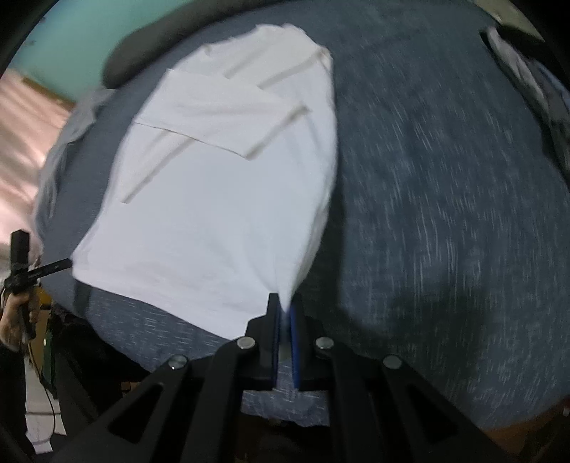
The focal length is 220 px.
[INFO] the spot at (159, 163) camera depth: 21 centimeters
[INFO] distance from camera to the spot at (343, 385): 6 centimeters
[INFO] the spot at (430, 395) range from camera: 5 centimeters
